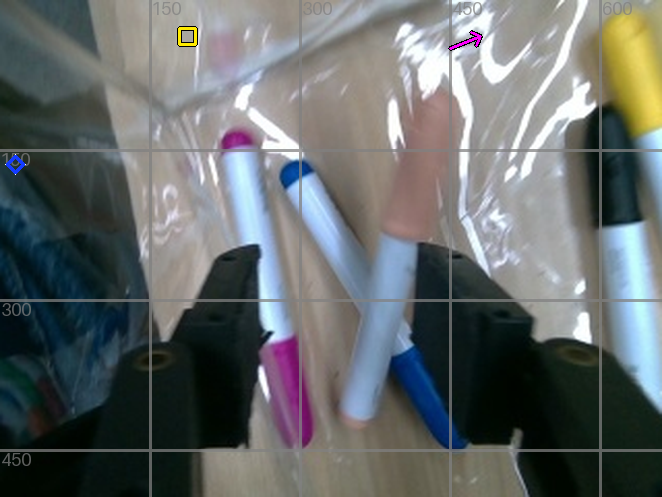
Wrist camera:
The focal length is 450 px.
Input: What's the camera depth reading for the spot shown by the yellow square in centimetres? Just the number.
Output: 19.6
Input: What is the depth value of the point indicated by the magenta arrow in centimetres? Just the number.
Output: 19.3
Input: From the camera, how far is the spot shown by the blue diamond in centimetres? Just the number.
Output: 27.0
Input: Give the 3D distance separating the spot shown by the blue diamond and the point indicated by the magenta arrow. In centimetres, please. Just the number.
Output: 27.6
